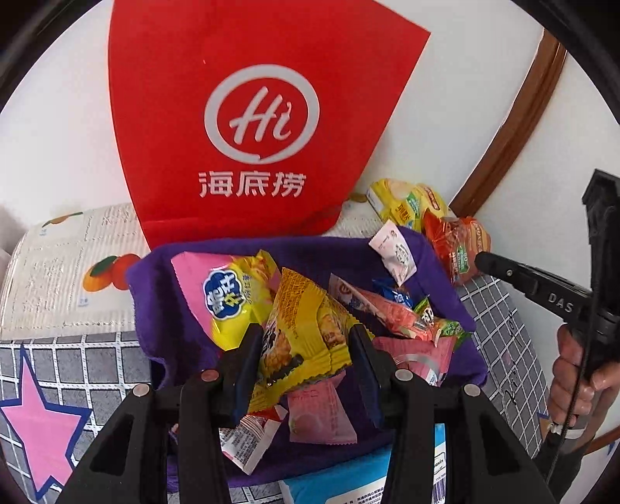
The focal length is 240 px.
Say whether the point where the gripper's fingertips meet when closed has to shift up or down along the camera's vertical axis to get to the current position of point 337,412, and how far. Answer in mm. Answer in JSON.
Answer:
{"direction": "down", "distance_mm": 78}

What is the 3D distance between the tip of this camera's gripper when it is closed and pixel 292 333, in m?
0.035

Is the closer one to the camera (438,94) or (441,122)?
(438,94)

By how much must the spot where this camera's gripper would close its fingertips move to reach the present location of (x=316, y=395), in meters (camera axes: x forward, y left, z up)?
(0.038, -0.010, -0.065)

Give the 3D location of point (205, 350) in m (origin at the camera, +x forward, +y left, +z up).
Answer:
(0.186, 0.087, -0.071)

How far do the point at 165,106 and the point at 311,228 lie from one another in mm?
205

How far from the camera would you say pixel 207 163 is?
164 mm

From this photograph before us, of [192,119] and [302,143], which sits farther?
[302,143]

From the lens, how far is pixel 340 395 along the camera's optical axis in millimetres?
191

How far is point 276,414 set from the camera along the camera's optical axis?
13.6 centimetres

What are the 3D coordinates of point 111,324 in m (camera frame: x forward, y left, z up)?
(0.171, 0.191, -0.055)

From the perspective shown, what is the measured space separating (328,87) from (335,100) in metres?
0.013

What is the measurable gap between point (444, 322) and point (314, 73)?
25.4 centimetres

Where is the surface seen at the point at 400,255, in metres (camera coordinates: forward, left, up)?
(0.265, -0.113, 0.016)

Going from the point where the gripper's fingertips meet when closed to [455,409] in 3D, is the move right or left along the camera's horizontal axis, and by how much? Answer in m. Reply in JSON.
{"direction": "right", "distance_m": 0.052}

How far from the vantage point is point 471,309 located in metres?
0.305

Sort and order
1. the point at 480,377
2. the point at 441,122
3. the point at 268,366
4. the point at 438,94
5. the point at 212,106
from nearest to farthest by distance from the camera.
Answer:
the point at 268,366
the point at 212,106
the point at 480,377
the point at 438,94
the point at 441,122

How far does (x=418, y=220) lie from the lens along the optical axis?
0.325 metres

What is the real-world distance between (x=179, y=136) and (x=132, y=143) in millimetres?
39

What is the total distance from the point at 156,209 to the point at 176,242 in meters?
0.046

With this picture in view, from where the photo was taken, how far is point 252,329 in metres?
0.106

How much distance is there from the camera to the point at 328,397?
168mm

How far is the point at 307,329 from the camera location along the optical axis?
3.76 inches

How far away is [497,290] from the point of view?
1.190 feet

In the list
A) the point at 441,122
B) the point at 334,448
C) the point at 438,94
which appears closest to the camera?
the point at 334,448

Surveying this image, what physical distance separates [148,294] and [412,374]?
195mm

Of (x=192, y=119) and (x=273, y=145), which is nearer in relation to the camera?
(x=192, y=119)
